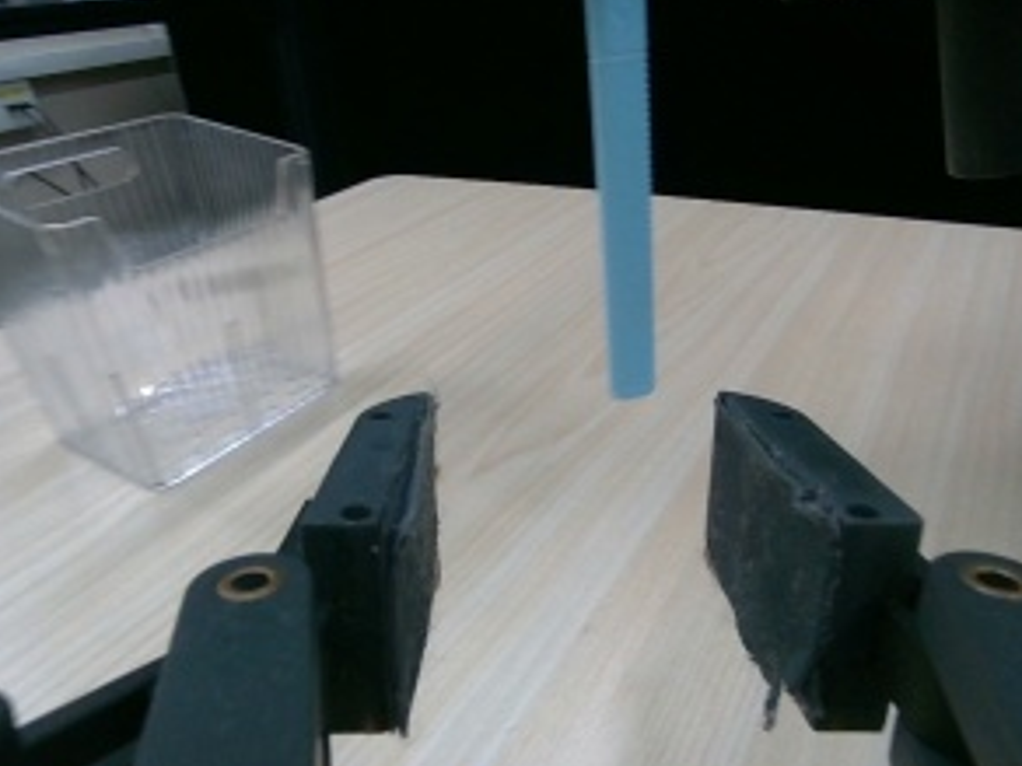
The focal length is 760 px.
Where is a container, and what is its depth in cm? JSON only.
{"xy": [124, 309], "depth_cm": 25.3}
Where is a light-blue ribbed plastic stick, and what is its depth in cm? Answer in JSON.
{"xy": [624, 355], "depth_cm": 18.5}
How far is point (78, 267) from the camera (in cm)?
23.8
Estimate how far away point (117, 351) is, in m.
0.26
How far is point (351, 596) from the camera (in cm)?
7.3
